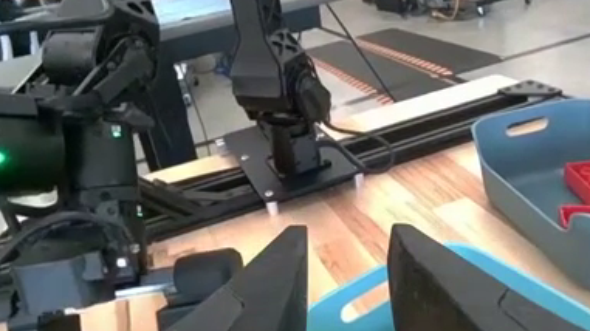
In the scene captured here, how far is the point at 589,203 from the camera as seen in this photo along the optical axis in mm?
464

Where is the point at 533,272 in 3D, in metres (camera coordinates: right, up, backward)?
(0.196, -0.088, -0.411)

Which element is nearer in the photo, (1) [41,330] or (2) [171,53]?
(1) [41,330]

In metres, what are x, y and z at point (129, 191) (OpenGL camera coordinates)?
(-0.114, -0.017, -0.347)

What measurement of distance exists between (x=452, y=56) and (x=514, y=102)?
2.912 m

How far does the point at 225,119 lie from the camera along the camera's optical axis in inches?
114.04

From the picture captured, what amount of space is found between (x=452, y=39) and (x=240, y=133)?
3.434m

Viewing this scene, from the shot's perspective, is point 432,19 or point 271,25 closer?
point 271,25

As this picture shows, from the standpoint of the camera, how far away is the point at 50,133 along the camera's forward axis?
0.312 metres

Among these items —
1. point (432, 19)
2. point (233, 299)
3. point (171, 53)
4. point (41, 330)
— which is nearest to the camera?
point (233, 299)

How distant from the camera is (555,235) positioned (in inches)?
15.36

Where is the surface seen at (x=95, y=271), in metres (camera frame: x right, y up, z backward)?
(-0.115, -0.061, -0.292)

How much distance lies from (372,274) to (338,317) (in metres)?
0.035

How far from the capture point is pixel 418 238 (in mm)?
98

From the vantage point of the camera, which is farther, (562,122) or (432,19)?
(432,19)

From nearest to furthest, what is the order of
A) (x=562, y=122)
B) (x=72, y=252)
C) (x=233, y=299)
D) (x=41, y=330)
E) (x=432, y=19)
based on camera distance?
(x=233, y=299), (x=72, y=252), (x=41, y=330), (x=562, y=122), (x=432, y=19)

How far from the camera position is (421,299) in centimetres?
8.3

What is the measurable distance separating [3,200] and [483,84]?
2.220ft

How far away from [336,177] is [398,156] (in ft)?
0.301

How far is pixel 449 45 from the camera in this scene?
3.673m

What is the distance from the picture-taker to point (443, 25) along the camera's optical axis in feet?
13.619

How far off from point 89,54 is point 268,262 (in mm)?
290

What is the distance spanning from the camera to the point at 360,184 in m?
0.578
